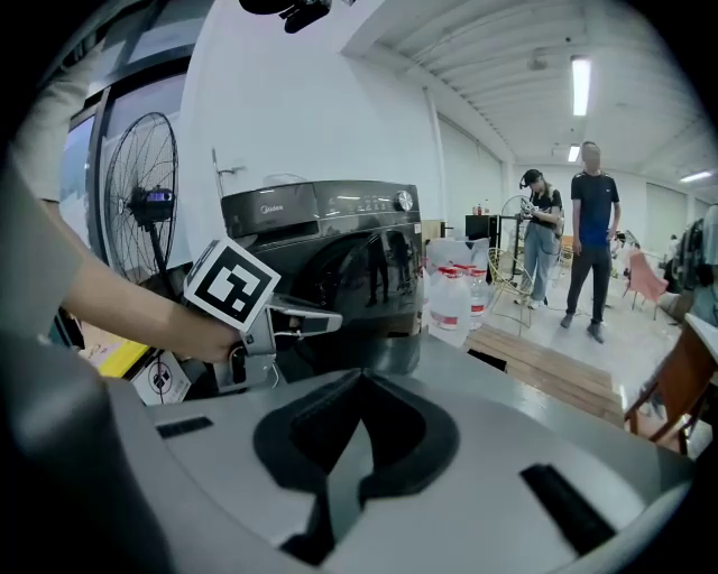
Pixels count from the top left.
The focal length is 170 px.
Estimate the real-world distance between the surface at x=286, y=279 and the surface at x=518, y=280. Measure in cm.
~330.9 cm

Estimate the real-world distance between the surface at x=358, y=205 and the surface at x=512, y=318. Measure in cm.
~205.1 cm

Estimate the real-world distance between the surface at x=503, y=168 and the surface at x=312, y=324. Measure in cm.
~629.3 cm

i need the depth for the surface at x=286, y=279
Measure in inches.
~15.0 in

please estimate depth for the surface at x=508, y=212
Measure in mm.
~3751 mm

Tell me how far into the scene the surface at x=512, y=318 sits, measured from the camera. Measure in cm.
~148.9 cm

